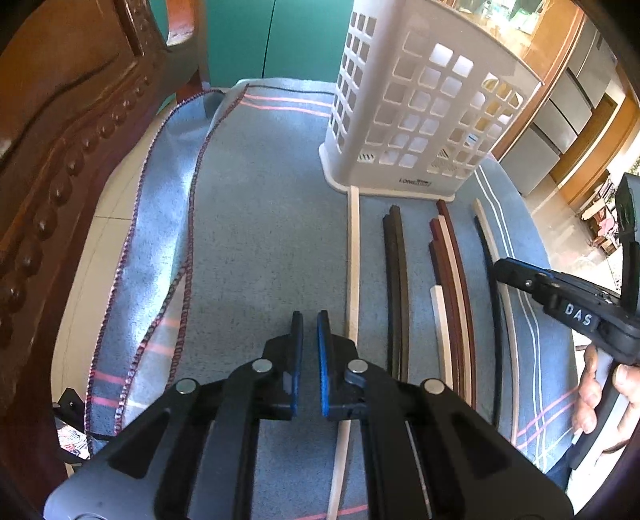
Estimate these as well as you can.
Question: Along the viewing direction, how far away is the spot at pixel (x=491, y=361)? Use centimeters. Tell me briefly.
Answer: Maybe 14.7 centimeters.

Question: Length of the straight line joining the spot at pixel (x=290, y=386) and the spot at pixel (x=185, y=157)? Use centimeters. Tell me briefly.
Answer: 20.2 centimeters

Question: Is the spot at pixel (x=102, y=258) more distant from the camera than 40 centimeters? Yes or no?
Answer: yes

